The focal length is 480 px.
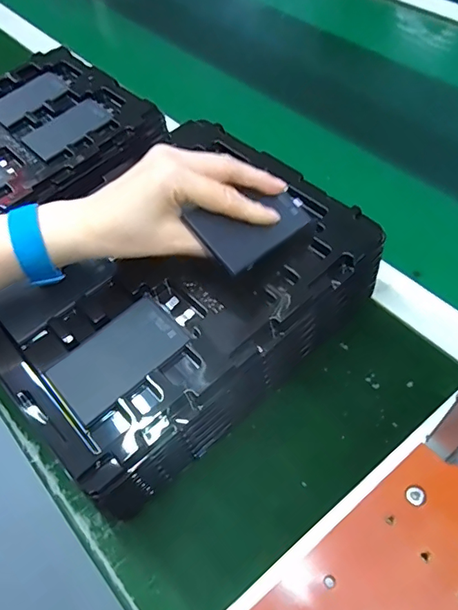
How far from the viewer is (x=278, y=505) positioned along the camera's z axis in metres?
0.340

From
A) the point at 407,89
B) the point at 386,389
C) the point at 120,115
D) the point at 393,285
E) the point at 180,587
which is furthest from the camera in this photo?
the point at 407,89

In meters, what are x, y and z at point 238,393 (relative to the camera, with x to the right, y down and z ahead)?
(0.007, 0.066, 0.358)

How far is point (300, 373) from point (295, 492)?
0.095 m

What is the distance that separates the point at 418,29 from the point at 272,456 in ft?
3.600

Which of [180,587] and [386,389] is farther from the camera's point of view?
[386,389]

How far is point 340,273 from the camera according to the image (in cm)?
35.3

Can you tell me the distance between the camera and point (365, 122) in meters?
0.916

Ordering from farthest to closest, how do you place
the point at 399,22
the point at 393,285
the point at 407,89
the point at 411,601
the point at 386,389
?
1. the point at 399,22
2. the point at 407,89
3. the point at 393,285
4. the point at 386,389
5. the point at 411,601

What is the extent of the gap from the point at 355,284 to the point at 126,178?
18.7 cm

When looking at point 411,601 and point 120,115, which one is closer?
point 411,601

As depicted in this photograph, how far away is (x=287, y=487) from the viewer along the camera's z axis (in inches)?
13.64

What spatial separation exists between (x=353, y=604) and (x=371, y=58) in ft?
2.898

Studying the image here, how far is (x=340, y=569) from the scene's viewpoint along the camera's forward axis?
219mm

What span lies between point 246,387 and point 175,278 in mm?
97

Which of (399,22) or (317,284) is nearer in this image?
(317,284)

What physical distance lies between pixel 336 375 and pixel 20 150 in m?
0.381

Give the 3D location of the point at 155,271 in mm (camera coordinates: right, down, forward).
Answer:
(-55, -25, 363)

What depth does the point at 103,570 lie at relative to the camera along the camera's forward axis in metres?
0.329

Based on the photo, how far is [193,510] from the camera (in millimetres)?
341

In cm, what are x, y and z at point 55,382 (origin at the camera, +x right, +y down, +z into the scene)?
(-11.6, 5.2, 32.4)

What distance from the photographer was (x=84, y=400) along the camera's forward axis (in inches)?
12.26

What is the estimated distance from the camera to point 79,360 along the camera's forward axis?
1.081ft
